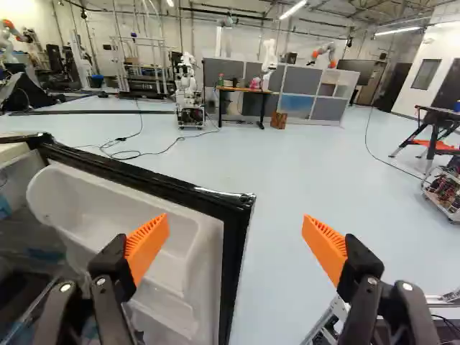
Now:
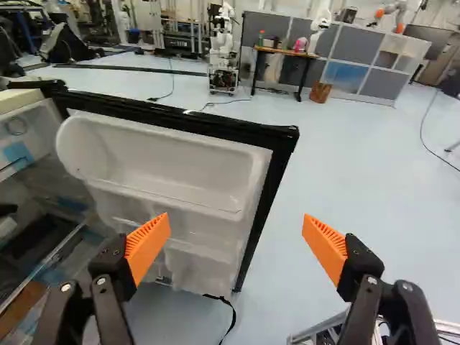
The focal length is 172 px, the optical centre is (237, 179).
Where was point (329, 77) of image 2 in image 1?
[284, 107]
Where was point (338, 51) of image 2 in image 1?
[287, 86]
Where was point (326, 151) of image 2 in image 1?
[293, 169]
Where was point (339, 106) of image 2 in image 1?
[296, 130]
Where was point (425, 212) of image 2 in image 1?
[385, 211]
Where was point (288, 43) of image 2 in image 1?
[245, 82]
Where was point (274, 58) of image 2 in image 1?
[234, 95]
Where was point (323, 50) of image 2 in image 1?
[275, 86]
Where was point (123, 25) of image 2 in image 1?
[85, 72]
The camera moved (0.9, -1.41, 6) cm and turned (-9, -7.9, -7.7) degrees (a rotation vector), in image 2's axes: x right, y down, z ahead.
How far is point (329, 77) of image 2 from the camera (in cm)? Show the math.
Match in image 1: (284, 107)
Lens distortion: small
With the camera's turn undone = (284, 107) rotated by (9, 7.9, 7.7) degrees = (329, 77)
Parallax in x = 329 − 329 = 0 px, too small to triangulate
Depth by eye ≈ 347.8 cm
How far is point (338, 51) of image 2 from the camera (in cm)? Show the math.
Match in image 1: (287, 86)
Lens distortion: small
With the camera's turn undone = (287, 86) rotated by (9, 7.9, 7.7) degrees = (338, 51)
Parallax in x = 338 − 338 = 0 px, too small to triangulate
Depth by eye ≈ 319.7 cm
